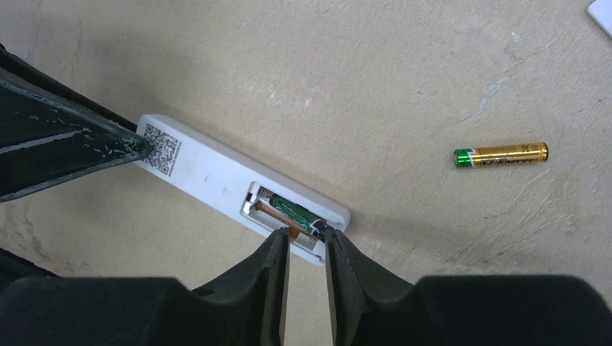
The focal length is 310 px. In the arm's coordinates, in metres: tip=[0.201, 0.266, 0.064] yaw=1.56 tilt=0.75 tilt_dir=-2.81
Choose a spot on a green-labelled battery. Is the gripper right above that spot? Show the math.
Green-labelled battery: at (311, 223)
Where the gripper would land: (325, 216)
Gap right in the image ≈ -0.008 m
Gap up in the image ≈ -0.004 m
Image right, in the arm's axes = (cos(yaw), sin(yaw)) = (cos(1.56), sin(1.56)) = (0.011, 1.000)
Image up, in the arm's axes = (-sin(yaw), cos(yaw)) = (-1.000, 0.011)
Move = gap right · image right + gap up · image up = -0.008 · (0.011, 1.000) + (-0.004) · (-1.000, 0.011) = (0.004, -0.008) m
New position = tip + move = (0.201, 0.266) + (0.004, -0.008) = (0.205, 0.258) m
Length of the move = √(0.004² + (-0.008)²) = 0.009 m
Lined up (within 0.02 m)? 0.009 < 0.02, so yes
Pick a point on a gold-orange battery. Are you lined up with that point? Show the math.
Gold-orange battery: at (527, 153)
Where the gripper would land: (325, 216)
Gap right in the image ≈ 0.103 m
Gap up in the image ≈ 0.036 m
Image right, in the arm's axes = (cos(yaw), sin(yaw)) = (cos(1.56), sin(1.56)) = (0.011, 1.000)
Image up, in the arm's axes = (-sin(yaw), cos(yaw)) = (-1.000, 0.011)
Move = gap right · image right + gap up · image up = 0.103 · (0.011, 1.000) + 0.036 · (-1.000, 0.011) = (-0.035, 0.103) m
New position = tip + move = (0.201, 0.266) + (-0.035, 0.103) = (0.166, 0.369) m
Length of the move = √((-0.035)² + 0.103²) = 0.109 m
Lined up (within 0.02 m)? 0.109 ≥ 0.02, so no
